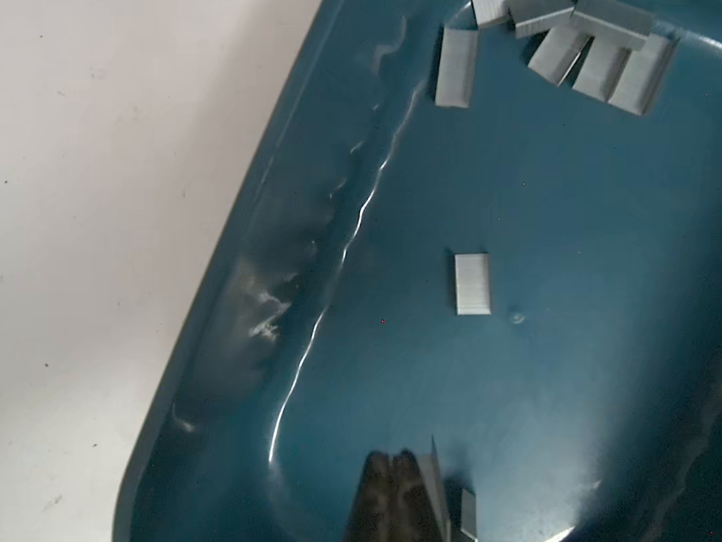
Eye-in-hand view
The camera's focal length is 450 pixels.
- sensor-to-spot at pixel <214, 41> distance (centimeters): 18.9
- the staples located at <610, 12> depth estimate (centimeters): 14.1
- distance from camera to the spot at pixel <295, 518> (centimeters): 18.5
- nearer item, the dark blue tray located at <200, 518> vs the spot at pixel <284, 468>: dark blue tray located at <200, 518>
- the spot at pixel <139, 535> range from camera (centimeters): 13.5
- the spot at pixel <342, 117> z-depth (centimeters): 13.5
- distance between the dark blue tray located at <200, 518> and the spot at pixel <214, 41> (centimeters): 16.8
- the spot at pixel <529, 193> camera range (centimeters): 15.9
